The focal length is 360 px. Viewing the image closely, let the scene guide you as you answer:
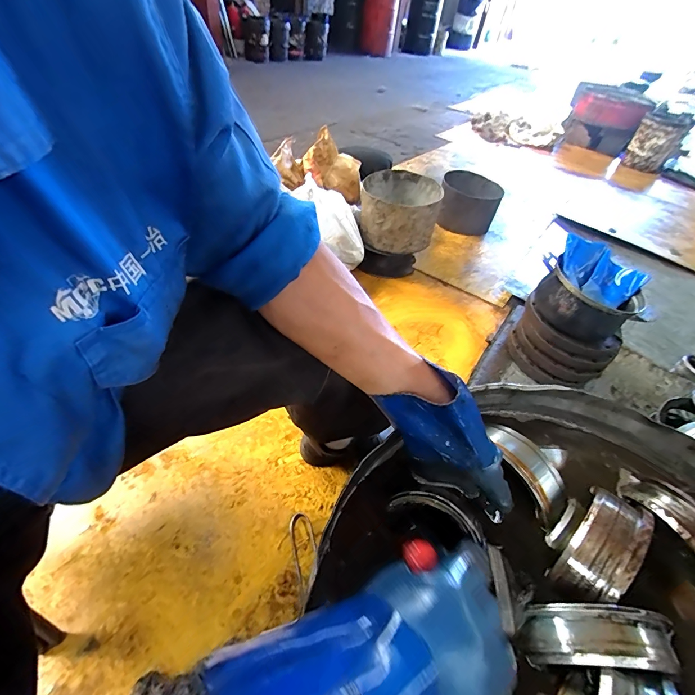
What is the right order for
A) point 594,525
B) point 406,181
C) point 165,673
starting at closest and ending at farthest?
point 594,525 → point 165,673 → point 406,181

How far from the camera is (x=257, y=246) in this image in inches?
12.59

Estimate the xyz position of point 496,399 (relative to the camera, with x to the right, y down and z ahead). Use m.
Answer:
(0.209, 0.073, 0.504)

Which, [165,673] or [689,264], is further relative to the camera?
[689,264]

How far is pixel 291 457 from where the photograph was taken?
840mm

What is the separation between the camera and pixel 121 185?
226 mm

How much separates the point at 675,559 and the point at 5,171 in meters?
0.676

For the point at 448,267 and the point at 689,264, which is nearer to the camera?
the point at 448,267

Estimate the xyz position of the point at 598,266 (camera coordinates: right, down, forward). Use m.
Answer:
(0.675, -0.217, 0.968)

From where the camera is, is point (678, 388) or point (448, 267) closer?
point (678, 388)

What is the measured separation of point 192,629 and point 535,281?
66.82 inches

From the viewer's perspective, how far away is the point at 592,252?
3.262 ft

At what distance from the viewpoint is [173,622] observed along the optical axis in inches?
23.77

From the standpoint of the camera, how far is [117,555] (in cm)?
66.8

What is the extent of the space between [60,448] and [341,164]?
129.8cm

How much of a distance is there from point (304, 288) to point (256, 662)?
0.902ft

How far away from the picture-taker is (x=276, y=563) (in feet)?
2.233

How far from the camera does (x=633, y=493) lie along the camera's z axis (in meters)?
0.443

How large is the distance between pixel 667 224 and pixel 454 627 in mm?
2575

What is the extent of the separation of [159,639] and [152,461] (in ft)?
1.087

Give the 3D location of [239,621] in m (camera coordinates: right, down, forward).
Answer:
(-0.183, 0.466, 0.613)

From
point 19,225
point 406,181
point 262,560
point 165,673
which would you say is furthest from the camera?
point 406,181

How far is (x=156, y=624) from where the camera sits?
1.964ft
